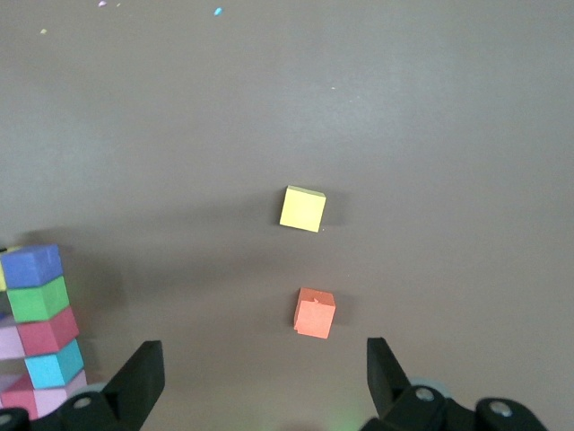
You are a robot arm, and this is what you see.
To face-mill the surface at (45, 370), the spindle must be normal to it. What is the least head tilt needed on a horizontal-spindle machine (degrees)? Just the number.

89

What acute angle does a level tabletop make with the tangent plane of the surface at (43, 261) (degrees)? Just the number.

89

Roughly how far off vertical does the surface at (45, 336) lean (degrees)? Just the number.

87

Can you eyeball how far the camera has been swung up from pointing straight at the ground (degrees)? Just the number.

11

